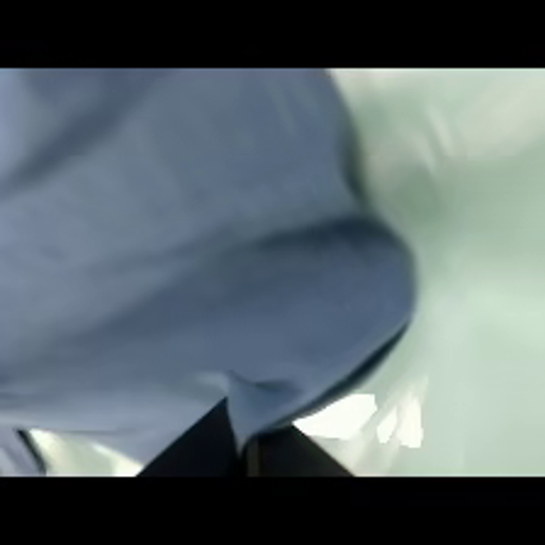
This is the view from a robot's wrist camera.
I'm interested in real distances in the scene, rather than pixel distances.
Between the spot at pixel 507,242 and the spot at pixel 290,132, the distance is 77 mm.
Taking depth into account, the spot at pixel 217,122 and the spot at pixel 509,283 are 112 mm apart.
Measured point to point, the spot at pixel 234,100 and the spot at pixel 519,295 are 112 mm apart.
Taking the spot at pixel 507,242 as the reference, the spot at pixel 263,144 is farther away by 36 mm.
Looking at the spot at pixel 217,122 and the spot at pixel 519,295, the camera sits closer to the spot at pixel 519,295.
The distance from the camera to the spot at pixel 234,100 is 194 mm.
